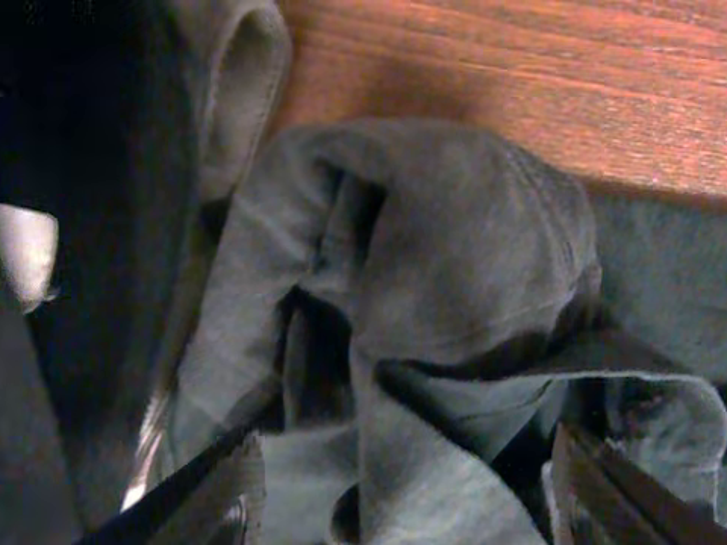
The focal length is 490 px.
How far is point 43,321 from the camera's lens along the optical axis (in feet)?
0.473

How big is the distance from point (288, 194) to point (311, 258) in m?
0.018

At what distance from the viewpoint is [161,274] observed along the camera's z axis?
0.479ft

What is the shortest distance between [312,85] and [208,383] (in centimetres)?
9.6

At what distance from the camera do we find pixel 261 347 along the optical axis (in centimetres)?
14.4

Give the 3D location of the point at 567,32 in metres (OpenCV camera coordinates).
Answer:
(0.062, -0.074, 0.145)

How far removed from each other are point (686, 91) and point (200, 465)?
16.8 cm

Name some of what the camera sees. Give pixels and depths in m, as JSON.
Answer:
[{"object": "crumpled folds", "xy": [441, 258], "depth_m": 0.109}]

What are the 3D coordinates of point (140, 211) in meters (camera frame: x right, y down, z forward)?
(-0.061, -0.017, 0.141)

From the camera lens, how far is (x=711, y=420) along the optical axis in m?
0.130

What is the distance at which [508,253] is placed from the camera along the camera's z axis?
0.110 meters

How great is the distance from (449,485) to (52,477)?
10.8 centimetres

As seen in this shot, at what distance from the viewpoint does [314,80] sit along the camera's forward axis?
15.5 centimetres

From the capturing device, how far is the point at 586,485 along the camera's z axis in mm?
74

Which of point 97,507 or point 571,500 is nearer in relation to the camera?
point 571,500

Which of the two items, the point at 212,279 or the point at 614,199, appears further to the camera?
the point at 614,199

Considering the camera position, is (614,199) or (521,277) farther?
(614,199)

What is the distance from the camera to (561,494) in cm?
8.7
